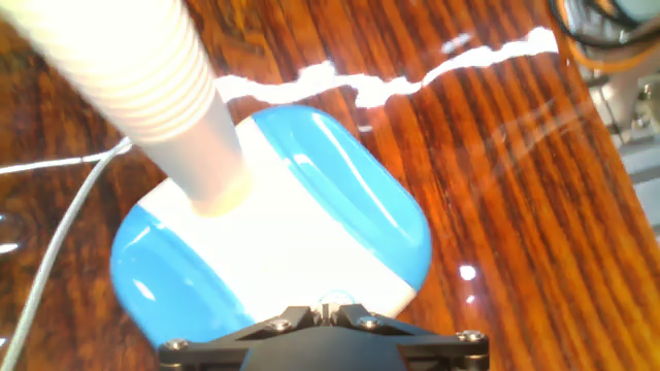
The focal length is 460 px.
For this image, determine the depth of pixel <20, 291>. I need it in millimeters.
296

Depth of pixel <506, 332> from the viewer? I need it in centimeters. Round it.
30

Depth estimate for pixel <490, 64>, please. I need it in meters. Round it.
0.35

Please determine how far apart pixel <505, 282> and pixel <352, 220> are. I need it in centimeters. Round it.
11

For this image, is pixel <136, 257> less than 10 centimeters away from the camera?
no

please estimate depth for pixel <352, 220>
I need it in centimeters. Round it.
28

